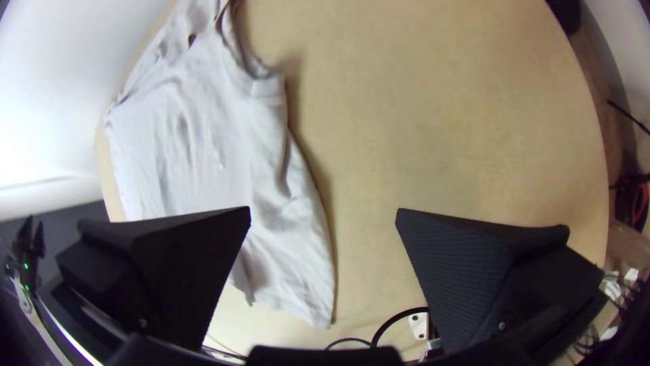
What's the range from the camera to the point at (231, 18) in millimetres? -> 272 millimeters
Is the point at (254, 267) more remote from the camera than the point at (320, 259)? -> yes
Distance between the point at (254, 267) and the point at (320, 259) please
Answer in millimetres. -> 108 millimeters
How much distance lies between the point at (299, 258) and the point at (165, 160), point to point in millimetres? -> 291 millimeters
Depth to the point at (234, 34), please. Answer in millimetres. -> 270 millimeters
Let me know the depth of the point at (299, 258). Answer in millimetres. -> 260 millimeters
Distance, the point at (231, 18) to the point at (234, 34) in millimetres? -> 32 millimeters
